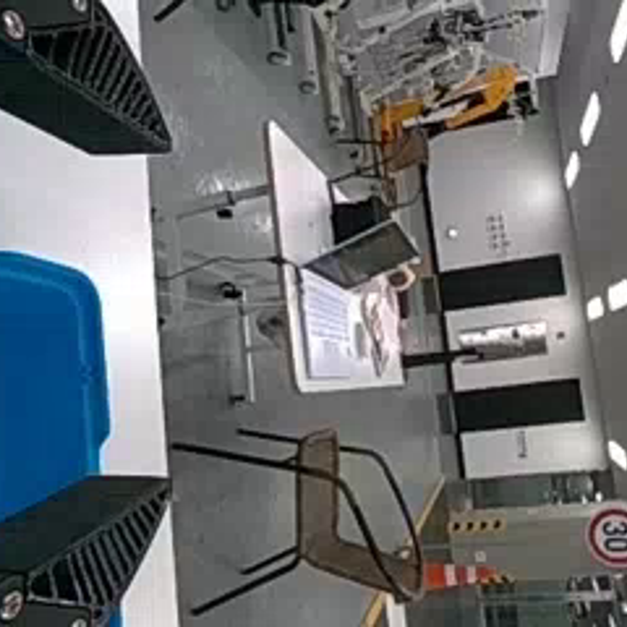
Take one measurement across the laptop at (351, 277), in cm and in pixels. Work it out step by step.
Real size ≈ 32.5 cm
Edges: (308, 354), (382, 222)
Size in the image = sqrt((382 - 308)^2 + (354 - 222)^2) = 151 px
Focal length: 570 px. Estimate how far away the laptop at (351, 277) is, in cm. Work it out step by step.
Depth = focal length * real size / size in the image = 570 * 32.5 / 151 = 122.7 cm
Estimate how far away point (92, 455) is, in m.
0.390
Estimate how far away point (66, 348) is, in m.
0.397
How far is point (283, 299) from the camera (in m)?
1.153
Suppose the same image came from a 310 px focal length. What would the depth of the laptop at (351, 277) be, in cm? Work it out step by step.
Depth = focal length * real size / size in the image = 310 * 32.5 / 151 = 66.7 cm
